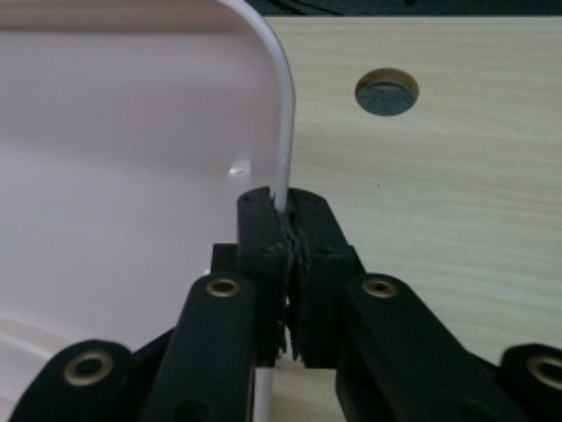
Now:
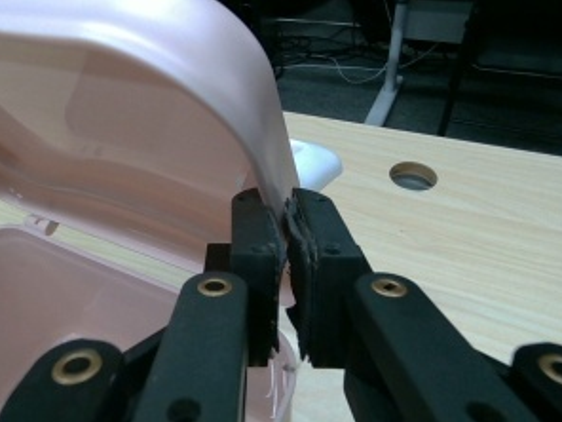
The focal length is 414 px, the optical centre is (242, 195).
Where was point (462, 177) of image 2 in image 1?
[451, 81]
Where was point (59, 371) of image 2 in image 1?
on the gripper
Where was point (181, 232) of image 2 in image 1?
out of view
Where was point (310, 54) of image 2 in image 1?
out of view
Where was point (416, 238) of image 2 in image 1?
[398, 193]
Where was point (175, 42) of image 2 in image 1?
out of view
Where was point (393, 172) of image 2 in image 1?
[360, 87]
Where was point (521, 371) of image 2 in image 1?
on the gripper
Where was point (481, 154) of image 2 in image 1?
[474, 36]
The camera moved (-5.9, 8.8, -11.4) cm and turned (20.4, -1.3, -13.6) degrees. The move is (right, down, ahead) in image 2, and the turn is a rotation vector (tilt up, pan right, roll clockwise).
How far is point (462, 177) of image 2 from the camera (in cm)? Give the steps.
Match in image 1: (451, 81)
Lens distortion: small
With the camera's turn undone = (451, 81) rotated by (-20.4, 1.3, 13.6) degrees = (464, 283)
Disparity in y = 283 - 177 = 106 px
Pixels from centre = 283 - 195 = 88 px
Depth = (focal length * move down - pixels from centre * move ahead) / disparity = (414 * 8.8 - 88 * (-11.4)) / 106 = (3643.2 - (-1003.2)) / 106 = 4646.4 / 106 = 43.8 cm
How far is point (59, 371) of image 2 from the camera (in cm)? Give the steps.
Match in image 1: it moves with the camera, so can't triangulate
Depth by eye ≈ 5.3 cm
